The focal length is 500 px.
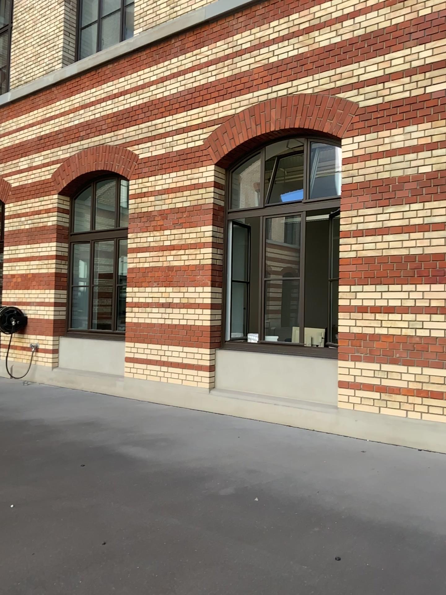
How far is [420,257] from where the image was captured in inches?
184

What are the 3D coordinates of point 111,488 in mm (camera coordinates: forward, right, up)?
(3643, -827, -1413)

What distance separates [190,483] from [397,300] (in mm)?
2652

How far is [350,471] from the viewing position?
13.1ft

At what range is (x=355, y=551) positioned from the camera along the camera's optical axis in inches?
109

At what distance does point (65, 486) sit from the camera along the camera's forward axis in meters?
3.68

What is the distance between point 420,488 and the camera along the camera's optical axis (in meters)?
3.65

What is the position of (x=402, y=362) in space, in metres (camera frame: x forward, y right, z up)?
(4.82, 1.73, -0.65)

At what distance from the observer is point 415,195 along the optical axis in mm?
4758

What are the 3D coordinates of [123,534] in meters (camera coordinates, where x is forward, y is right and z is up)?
(2.95, -0.60, -1.42)

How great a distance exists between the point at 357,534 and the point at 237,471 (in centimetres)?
126

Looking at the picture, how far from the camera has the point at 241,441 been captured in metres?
4.84

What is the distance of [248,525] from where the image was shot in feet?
10.1

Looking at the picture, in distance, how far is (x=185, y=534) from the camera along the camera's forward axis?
295 cm
